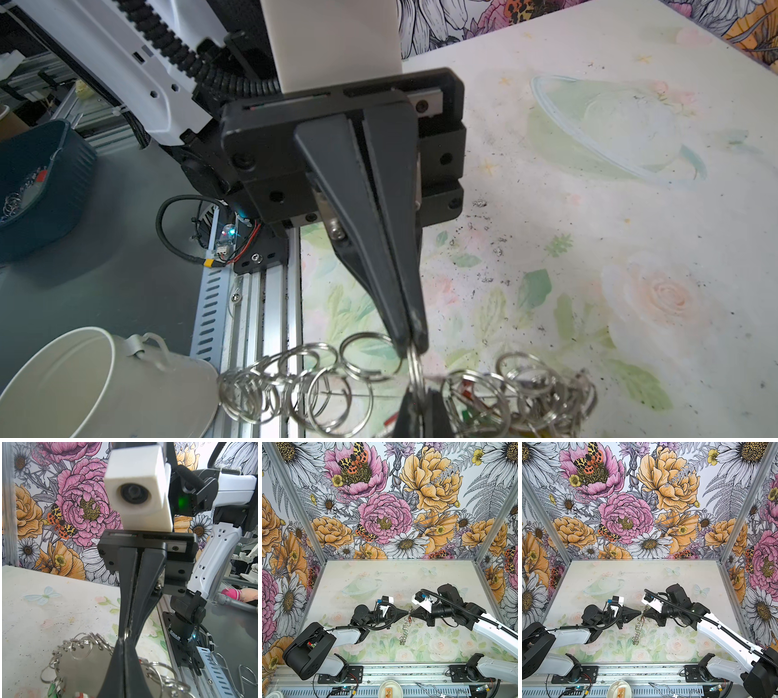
(1) Which direction, left or right, aligns the end effector with the aluminium rail at pixel (260, 306)?
Solution: Left.
(2) Compute the distance along the gripper's forward axis from the finger tips to the aluminium rail at pixel (260, 306).
Solution: 23.6 centimetres.
